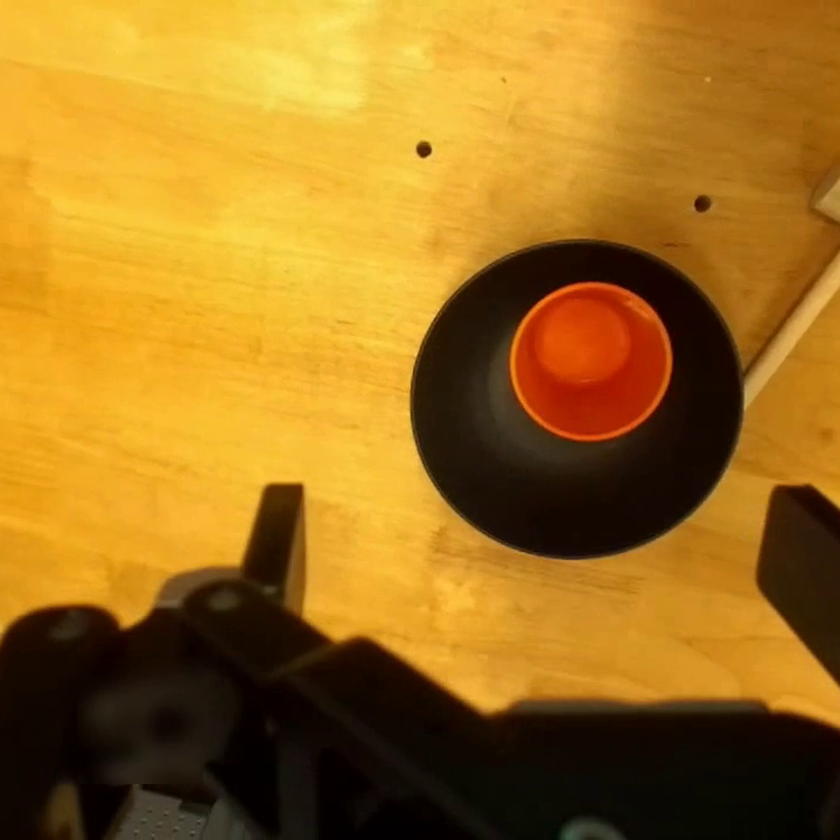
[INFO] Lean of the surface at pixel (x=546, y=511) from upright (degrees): 24
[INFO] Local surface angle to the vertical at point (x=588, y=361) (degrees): 88
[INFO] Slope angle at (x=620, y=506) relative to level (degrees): 64
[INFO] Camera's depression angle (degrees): 75
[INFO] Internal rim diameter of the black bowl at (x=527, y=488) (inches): 6.4
